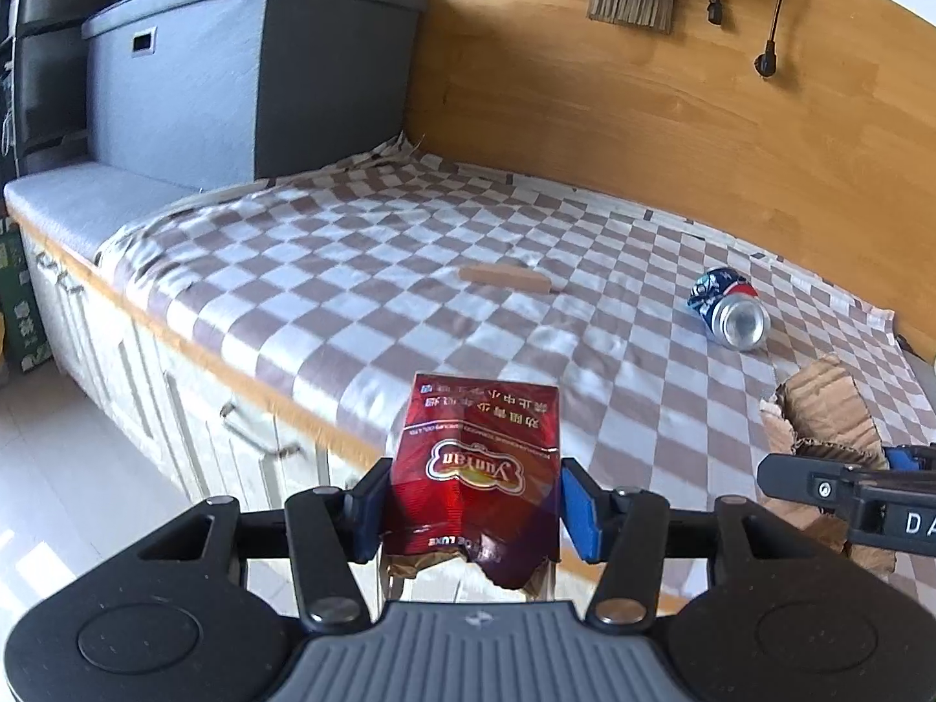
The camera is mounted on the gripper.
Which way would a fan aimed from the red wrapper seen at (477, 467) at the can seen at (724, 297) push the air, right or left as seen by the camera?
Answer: Right
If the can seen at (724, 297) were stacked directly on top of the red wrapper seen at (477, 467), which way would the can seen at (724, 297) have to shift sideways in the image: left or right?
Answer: Left
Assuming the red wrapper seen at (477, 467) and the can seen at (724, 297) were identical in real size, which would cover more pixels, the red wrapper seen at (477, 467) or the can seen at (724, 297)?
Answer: The red wrapper
